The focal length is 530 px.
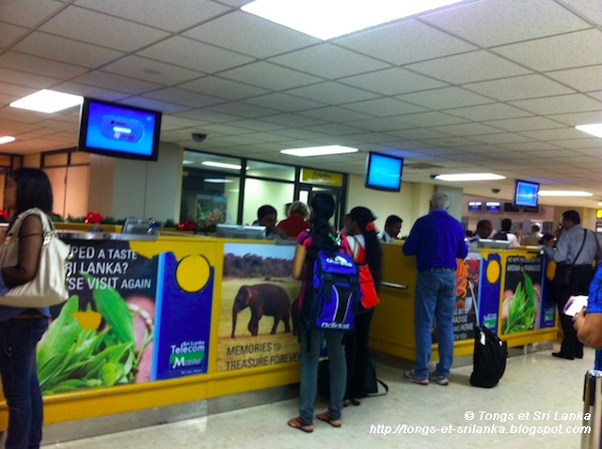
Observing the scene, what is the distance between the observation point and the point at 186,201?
10.6m

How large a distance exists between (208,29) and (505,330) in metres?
4.22

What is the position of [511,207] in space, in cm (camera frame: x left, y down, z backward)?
(-824, -68, -2073)

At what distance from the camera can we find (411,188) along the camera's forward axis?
46.8ft

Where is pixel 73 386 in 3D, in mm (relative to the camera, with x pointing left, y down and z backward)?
(1232, 880, -2867)

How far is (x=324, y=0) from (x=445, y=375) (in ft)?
10.5

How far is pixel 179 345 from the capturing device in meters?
3.27

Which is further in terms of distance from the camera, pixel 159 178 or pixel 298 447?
pixel 159 178

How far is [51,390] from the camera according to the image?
2.80 metres

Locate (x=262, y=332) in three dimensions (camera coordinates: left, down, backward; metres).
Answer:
(0.26, 0.75, -3.67)

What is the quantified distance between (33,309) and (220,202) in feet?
29.0

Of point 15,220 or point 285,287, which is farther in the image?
point 285,287

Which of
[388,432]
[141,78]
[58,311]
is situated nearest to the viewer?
[58,311]

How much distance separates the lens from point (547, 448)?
3277mm

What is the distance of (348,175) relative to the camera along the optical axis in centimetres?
1295

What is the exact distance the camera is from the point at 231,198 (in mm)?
11203

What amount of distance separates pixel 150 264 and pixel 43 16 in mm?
1773

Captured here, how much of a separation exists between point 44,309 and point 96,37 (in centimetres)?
225

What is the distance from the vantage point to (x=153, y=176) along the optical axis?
31.1ft

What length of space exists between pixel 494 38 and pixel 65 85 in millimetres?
4157

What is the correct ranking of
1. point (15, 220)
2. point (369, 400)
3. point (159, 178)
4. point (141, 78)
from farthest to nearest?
point (159, 178)
point (141, 78)
point (369, 400)
point (15, 220)

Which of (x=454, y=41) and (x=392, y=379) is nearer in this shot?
(x=454, y=41)

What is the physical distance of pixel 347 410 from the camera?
3.72 m
